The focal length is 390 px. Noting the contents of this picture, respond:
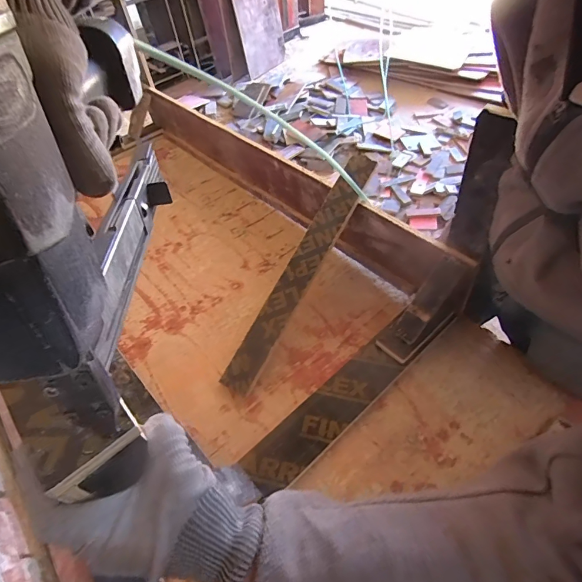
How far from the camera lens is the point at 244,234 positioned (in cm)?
96.4

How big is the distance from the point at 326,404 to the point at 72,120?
570mm

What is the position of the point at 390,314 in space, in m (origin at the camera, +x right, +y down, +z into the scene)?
(0.196, 0.046, 0.778)

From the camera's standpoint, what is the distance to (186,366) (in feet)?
2.435

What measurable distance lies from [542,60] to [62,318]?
0.291m

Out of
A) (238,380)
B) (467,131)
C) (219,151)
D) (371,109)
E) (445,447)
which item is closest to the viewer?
(445,447)

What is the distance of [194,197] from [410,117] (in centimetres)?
179.2

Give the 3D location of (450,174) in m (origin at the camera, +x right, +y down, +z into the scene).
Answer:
(0.805, -0.588, 1.989)

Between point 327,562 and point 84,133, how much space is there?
0.287 meters

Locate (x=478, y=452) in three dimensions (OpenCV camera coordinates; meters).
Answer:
(0.287, 0.247, 0.601)

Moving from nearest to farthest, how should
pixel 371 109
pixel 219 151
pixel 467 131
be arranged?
pixel 219 151
pixel 467 131
pixel 371 109

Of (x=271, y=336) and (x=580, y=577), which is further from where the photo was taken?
(x=271, y=336)

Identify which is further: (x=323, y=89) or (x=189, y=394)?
(x=323, y=89)

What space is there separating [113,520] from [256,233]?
767 millimetres

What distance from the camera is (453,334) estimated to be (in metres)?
0.745

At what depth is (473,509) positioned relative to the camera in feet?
0.895

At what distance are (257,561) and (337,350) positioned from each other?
502 millimetres

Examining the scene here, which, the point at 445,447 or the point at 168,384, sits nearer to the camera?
the point at 445,447

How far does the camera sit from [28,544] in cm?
58.1

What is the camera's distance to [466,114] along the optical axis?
7.641 ft

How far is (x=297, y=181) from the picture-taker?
88.2 centimetres

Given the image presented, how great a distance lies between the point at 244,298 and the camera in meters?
0.834

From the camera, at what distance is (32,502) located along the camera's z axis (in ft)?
0.816
